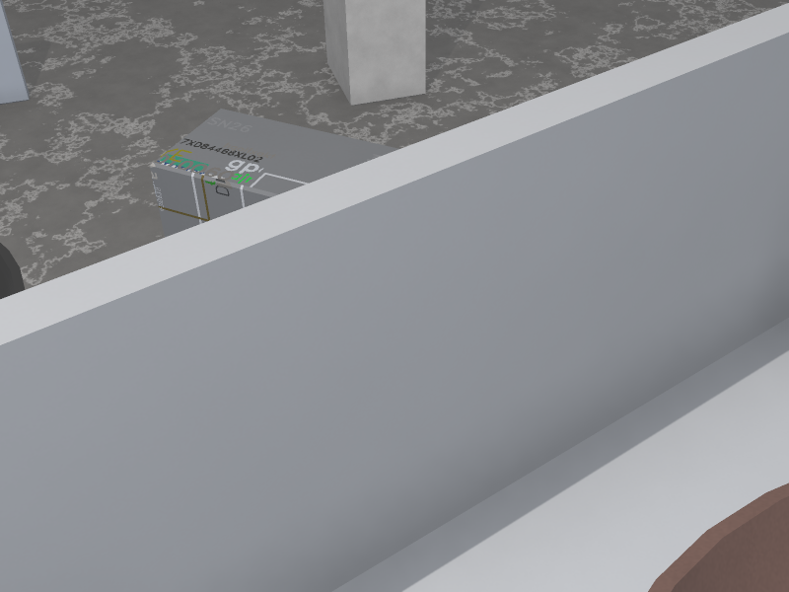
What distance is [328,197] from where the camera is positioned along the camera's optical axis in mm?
184

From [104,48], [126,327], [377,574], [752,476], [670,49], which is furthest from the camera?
[104,48]

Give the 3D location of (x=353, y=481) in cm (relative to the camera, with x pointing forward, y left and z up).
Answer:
(23.0, 1.0, -4.5)

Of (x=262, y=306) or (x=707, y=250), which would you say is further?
(x=707, y=250)

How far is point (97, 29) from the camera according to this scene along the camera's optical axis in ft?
7.825

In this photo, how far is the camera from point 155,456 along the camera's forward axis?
186 mm

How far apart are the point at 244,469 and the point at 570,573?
0.100 m

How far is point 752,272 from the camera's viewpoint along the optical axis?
0.296m

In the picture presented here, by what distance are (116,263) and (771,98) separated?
0.176 m

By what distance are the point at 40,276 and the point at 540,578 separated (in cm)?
149.2

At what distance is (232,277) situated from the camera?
0.174 meters

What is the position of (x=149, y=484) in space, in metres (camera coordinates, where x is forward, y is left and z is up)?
(0.189, 0.049, -0.038)

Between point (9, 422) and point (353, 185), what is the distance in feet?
0.252

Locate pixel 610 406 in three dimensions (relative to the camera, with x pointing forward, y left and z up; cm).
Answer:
(28.8, -6.6, -3.3)

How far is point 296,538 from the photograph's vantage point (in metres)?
0.228

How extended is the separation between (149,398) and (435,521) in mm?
112

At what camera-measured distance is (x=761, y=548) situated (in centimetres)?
15.4

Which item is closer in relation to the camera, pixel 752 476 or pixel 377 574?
pixel 377 574

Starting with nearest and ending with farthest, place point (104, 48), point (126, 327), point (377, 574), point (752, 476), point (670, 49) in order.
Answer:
1. point (126, 327)
2. point (670, 49)
3. point (377, 574)
4. point (752, 476)
5. point (104, 48)

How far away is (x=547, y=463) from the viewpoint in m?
0.283

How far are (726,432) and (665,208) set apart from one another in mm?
84

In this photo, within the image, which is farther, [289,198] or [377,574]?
[377,574]

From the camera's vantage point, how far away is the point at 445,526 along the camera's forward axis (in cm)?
26.6
